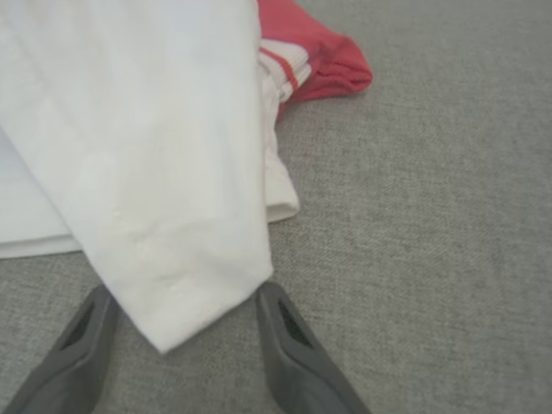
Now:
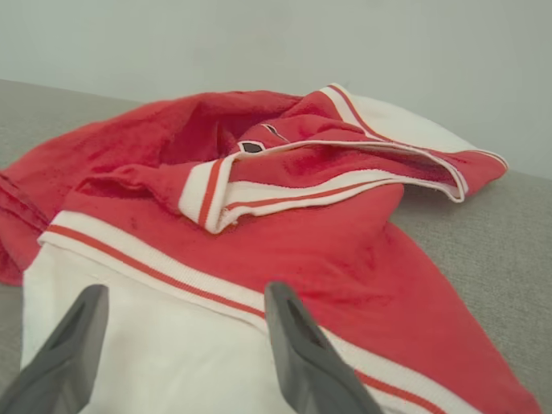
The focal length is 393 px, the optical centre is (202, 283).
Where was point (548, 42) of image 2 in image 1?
out of view
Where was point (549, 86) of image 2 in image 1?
out of view
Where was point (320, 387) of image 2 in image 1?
on the gripper
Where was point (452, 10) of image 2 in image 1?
out of view
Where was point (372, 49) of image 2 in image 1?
out of view
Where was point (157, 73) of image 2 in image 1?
out of view
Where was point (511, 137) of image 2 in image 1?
out of view
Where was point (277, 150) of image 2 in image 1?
out of view
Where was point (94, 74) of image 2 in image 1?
out of view
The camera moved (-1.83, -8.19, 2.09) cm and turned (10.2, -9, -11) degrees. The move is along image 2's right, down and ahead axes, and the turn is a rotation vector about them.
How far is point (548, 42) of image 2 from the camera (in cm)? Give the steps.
Same point in image 1: out of view, so can't triangulate
Estimated depth ≈ 33.8 cm
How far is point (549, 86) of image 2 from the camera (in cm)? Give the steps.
Same point in image 1: out of view, so can't triangulate
Estimated depth ≈ 35.5 cm
